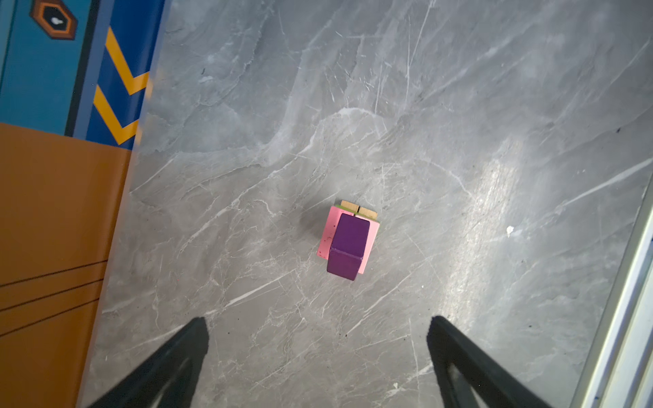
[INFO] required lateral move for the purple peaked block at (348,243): right
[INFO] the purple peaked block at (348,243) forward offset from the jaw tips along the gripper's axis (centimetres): 10.5
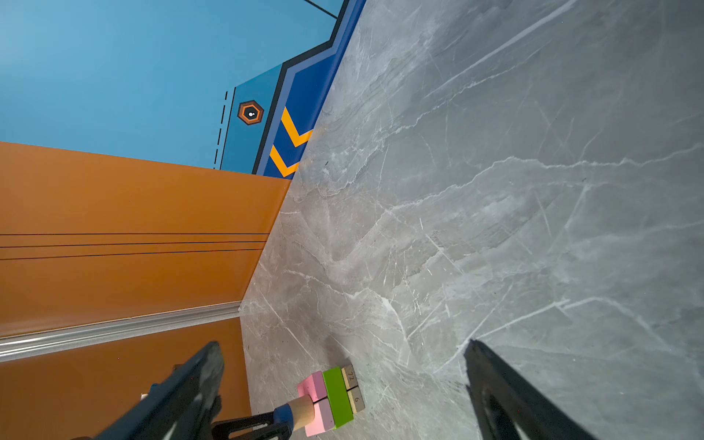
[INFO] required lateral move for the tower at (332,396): left
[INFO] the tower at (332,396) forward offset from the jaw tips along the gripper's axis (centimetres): 12.8
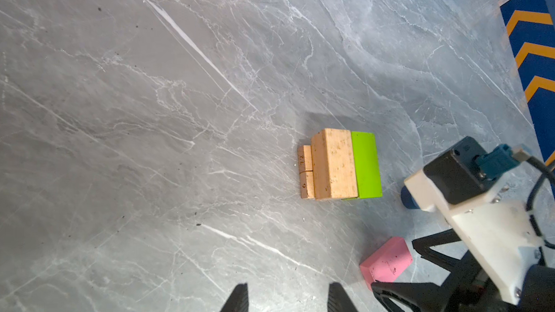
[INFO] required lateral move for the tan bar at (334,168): right
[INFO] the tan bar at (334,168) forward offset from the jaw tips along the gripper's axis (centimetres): 12.1
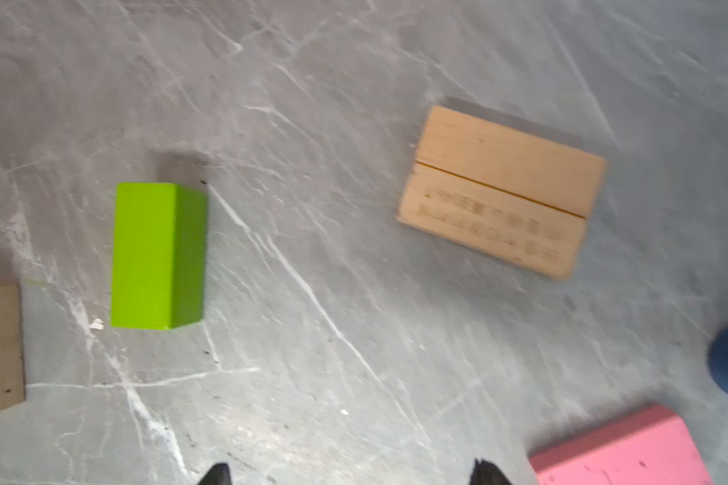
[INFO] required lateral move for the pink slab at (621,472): right
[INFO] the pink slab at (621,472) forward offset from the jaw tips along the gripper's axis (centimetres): 4.6
